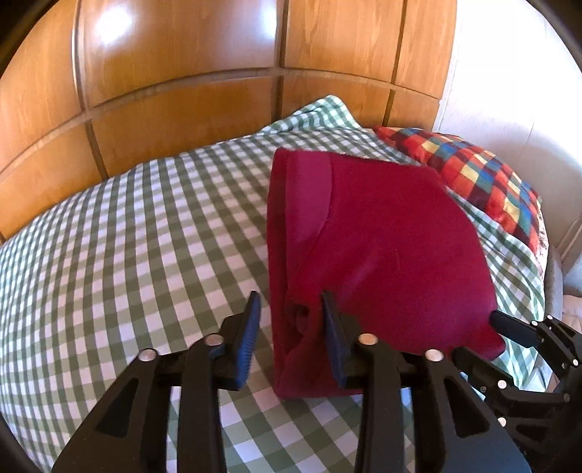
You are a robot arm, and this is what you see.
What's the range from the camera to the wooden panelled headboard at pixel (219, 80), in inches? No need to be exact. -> 13
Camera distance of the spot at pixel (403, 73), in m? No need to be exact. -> 0.50
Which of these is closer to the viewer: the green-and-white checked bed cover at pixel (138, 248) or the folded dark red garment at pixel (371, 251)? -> folded dark red garment
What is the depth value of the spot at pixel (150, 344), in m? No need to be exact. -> 0.14
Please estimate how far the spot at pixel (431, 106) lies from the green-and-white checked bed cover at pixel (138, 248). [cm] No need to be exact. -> 106
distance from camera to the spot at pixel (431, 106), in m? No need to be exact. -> 0.67
